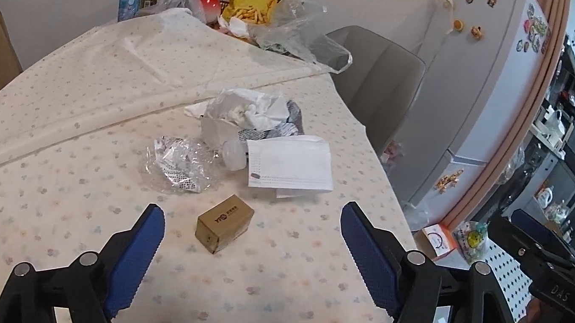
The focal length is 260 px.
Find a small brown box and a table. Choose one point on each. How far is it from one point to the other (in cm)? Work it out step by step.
Small brown box: pixel (225, 224), depth ≈ 20.6 cm
Table: pixel (39, 162), depth ≈ 22.4 cm
Offset across the image ≈ 22.4 cm
Depth offset = 22.4 - 20.6 = 1.8 cm
Straight-line distance = √(offset across the image² + depth offset²) = √(22.4² + 1.8²) = 22.5 cm
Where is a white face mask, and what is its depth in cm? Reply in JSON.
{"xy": [289, 165], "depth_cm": 26.1}
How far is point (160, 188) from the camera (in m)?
0.26
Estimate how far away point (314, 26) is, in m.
0.66
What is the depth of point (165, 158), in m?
0.27
